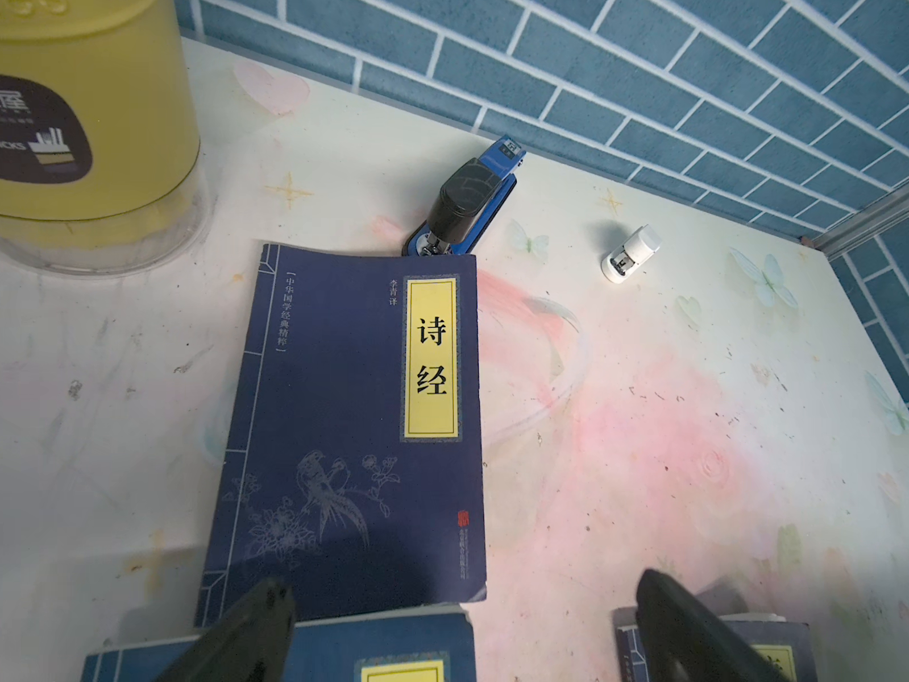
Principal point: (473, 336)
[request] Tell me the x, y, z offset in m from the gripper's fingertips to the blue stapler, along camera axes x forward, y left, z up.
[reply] 0.147, -0.006, 0.152
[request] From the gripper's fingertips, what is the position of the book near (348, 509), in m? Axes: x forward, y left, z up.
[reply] 0.096, 0.058, -0.018
